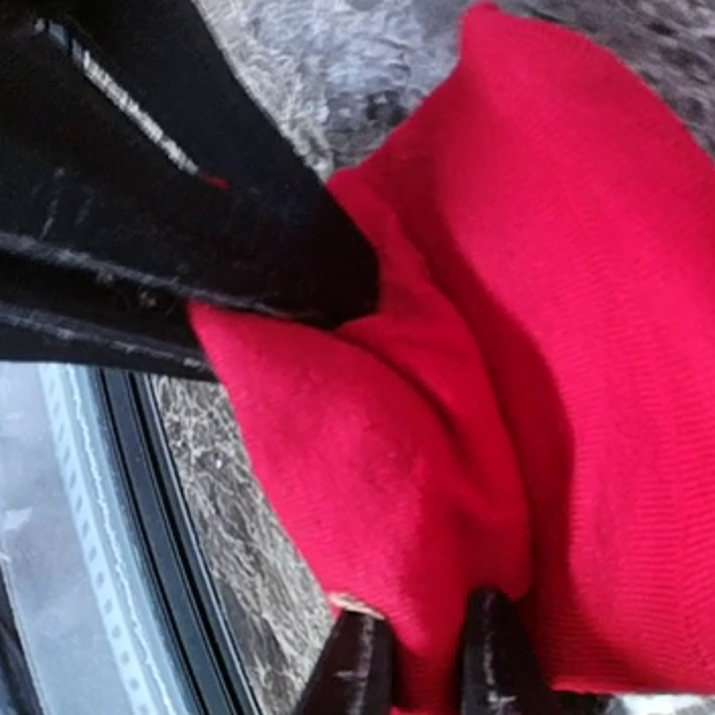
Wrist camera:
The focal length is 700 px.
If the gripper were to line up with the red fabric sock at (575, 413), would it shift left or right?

Right.

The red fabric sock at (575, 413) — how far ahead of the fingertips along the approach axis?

Roughly 0.011 m.

